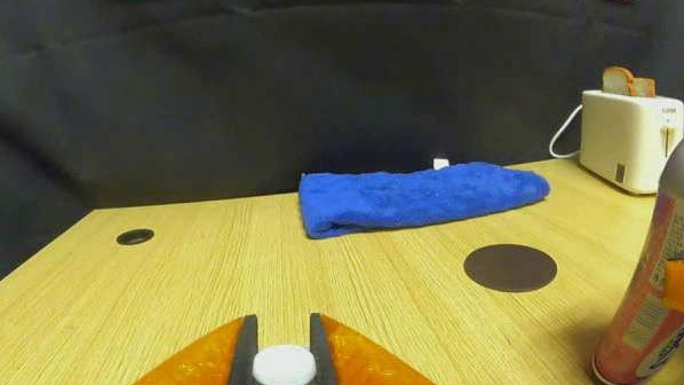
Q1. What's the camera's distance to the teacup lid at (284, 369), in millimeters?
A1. 107

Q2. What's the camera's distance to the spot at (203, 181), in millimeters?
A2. 570

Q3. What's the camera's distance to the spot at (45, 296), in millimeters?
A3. 289

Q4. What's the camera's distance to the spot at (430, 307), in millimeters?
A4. 292

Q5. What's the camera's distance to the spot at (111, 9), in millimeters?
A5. 415

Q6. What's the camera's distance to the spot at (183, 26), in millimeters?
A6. 453

